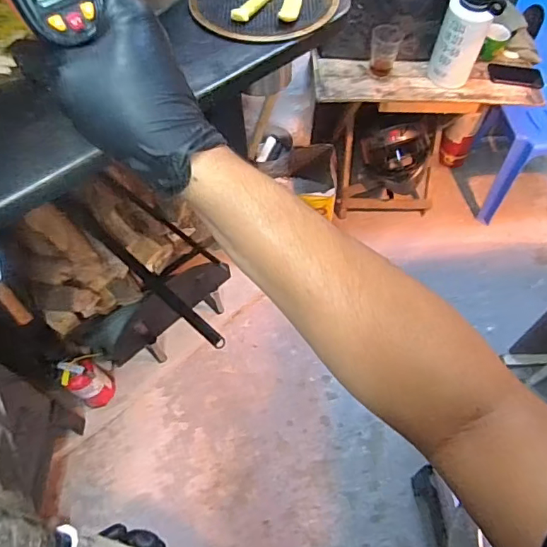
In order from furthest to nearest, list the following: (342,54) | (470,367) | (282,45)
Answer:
(342,54) > (282,45) > (470,367)

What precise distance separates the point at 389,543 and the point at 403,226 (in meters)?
1.150

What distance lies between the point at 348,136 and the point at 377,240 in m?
0.460

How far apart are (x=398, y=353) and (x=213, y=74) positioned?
54.3 cm

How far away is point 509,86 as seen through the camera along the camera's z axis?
1.378 meters

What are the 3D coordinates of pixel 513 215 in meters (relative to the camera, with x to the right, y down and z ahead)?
(1.019, -0.253, 1.998)

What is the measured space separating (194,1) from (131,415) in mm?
1245

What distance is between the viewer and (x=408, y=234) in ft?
6.665

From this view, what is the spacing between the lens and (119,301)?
145.2 cm

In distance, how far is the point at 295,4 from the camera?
2.517 feet

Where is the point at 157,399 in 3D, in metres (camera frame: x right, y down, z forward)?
(-0.362, 0.392, 1.624)

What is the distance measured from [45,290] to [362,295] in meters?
1.170

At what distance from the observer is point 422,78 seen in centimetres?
139.3

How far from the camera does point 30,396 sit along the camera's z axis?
1.296 meters

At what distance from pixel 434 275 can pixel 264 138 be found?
0.884 meters

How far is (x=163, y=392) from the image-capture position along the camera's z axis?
5.350ft

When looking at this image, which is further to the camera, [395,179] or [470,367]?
[395,179]

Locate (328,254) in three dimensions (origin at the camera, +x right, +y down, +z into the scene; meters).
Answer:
(0.035, -0.013, 0.301)

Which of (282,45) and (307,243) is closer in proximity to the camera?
(307,243)

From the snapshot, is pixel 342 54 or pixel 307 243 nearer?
pixel 307 243

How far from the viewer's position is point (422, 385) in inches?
12.50

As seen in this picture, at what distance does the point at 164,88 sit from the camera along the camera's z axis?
0.276 m

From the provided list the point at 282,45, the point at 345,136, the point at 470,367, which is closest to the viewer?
the point at 470,367
